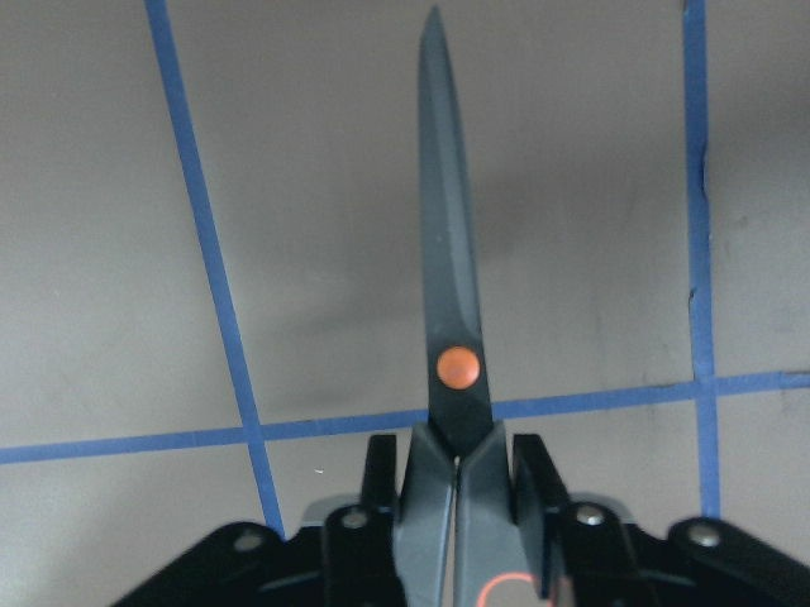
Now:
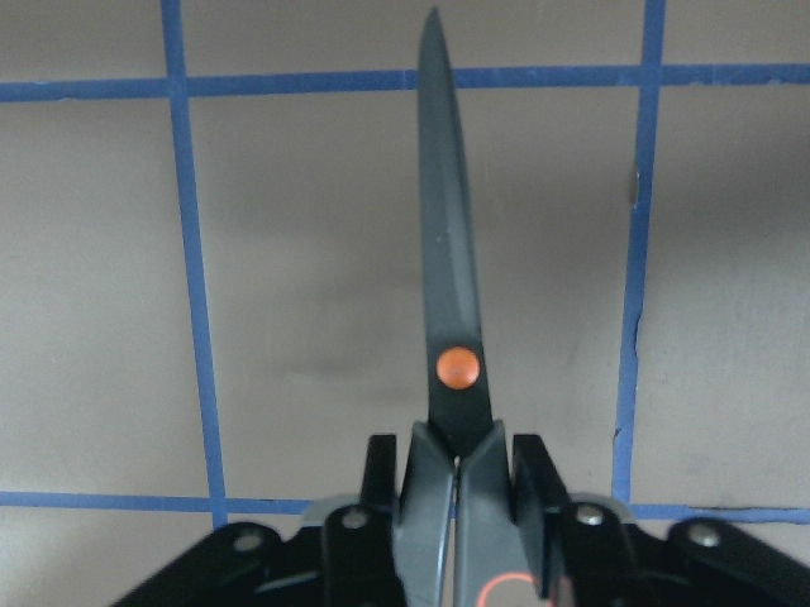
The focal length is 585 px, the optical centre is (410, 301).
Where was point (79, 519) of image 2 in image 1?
[110, 466]
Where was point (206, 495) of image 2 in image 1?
[239, 424]
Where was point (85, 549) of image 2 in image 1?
[121, 499]
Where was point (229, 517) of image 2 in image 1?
[267, 447]
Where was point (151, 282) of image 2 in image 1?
[150, 195]
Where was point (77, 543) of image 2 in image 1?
[112, 493]
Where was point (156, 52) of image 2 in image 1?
out of view
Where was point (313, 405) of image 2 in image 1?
[340, 310]
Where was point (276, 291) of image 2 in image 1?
[285, 186]
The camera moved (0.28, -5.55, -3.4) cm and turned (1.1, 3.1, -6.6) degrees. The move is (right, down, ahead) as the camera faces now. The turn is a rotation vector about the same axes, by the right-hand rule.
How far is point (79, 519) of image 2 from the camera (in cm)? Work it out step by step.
Match in image 1: (110, 466)
Lens distortion: small
Without the rotation = (110, 466) rotated by (-1.1, -3.1, 6.6) degrees = (49, 445)
Shift in y = 445 - 519 = -74 px
Pixels from centre = 445 - 301 = 144 px
Depth = (focal length * move down - pixels from centre * move ahead) / shift = (585 * (-5.55) - 144 * (-3.4)) / (-74) = (-3246.75 - (-489.6)) / (-74) = -2757.15 / (-74) = 37.3 cm
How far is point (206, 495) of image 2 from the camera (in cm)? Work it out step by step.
Match in image 1: (239, 424)
Lens distortion: small
Without the rotation = (239, 424) rotated by (-1.1, -3.1, 6.6) degrees = (189, 415)
Shift in y = 415 - 495 = -80 px
Pixels from centre = 415 - 301 = 114 px
Depth = (focal length * move down - pixels from centre * move ahead) / shift = (585 * (-5.55) - 114 * (-3.4)) / (-80) = (-3246.75 - (-387.6)) / (-80) = -2859.15 / (-80) = 35.7 cm
